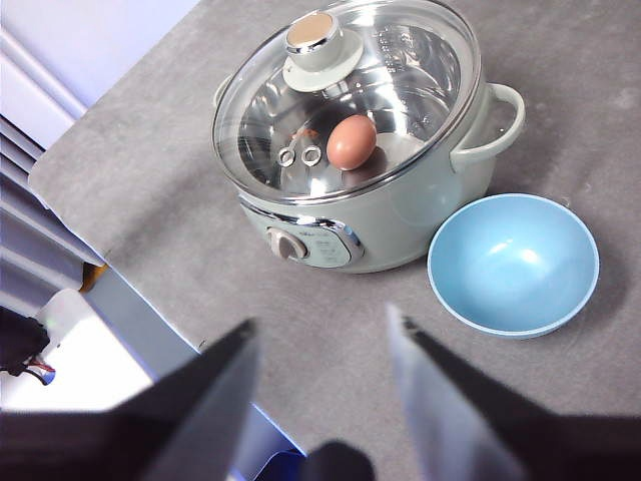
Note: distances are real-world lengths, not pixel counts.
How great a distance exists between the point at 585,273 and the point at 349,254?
0.175 meters

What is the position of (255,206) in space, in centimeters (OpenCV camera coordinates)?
(-6.1, -2.7, 37.7)

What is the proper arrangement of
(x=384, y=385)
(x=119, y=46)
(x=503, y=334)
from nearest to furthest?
(x=503, y=334) < (x=384, y=385) < (x=119, y=46)

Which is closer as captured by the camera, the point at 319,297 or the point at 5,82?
the point at 319,297

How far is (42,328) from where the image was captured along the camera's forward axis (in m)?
0.565

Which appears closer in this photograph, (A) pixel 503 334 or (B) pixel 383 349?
(A) pixel 503 334

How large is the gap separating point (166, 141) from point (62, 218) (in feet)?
0.619

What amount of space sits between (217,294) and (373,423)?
219 millimetres

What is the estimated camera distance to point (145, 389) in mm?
87

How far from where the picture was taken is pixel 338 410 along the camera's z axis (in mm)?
384

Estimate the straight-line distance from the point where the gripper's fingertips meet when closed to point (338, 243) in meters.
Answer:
0.229

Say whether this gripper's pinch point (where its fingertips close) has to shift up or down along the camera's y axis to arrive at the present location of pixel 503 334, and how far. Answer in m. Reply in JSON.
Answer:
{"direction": "down", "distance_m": 0.041}

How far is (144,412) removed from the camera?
0.078m

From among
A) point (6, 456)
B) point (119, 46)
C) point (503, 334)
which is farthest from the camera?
point (119, 46)

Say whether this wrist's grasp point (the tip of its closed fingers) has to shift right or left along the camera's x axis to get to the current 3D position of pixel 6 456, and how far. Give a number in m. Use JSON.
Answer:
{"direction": "left", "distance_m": 0.037}

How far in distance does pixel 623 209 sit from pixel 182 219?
474 millimetres

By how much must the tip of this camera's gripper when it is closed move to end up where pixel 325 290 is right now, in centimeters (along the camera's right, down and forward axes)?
(-0.3, 2.5, 31.5)

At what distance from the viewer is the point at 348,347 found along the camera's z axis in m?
0.410

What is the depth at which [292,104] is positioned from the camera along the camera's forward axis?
0.473 m

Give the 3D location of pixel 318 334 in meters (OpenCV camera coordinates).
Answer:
(-0.009, 0.090, 0.427)

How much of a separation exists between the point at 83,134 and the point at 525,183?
2.285 ft

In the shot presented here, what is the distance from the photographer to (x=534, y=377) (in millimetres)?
344

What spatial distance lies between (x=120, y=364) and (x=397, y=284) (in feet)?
1.044

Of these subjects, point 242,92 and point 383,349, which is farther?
point 242,92

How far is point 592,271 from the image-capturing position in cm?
31.8

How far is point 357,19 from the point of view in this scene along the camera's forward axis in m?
0.427

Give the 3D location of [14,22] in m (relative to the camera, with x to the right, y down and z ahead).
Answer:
(-0.814, -0.562, 1.162)
